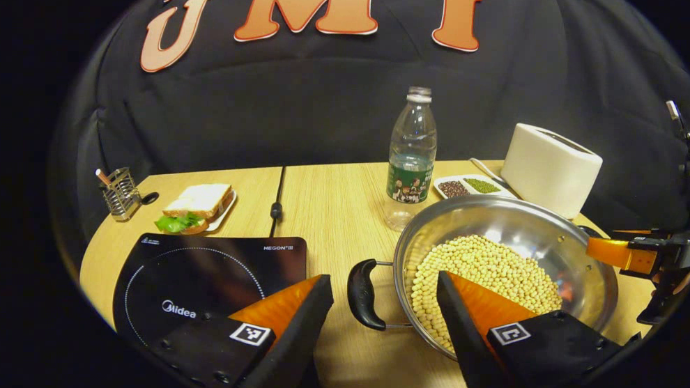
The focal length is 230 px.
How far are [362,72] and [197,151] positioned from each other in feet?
1.740

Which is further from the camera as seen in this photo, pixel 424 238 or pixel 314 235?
pixel 314 235

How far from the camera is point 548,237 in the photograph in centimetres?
21.1

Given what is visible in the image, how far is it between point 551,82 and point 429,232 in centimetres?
81.5

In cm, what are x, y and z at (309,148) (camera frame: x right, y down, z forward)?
(-9.8, -13.8, 58.1)

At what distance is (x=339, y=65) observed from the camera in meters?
0.448

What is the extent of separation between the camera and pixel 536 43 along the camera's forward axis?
0.339 m

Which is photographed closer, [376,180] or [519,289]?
[519,289]

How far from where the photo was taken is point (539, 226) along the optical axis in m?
0.224

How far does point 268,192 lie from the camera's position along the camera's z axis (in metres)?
0.441

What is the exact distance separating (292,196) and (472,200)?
1.047ft

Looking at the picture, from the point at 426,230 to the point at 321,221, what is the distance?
0.584ft

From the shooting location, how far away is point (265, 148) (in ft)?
1.876

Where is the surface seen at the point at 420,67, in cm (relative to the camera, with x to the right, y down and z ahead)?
(17.6, -35.7, 44.5)

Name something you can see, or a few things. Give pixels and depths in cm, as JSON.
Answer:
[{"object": "flat black induction cooktop", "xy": [212, 269], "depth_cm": 20.5}, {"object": "wide stainless-steel pot", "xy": [526, 221], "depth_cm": 23.8}]

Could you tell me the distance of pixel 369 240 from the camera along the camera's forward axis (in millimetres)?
322

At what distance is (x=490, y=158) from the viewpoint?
63.7 cm

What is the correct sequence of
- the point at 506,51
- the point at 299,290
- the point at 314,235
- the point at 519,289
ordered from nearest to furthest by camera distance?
1. the point at 299,290
2. the point at 519,289
3. the point at 314,235
4. the point at 506,51
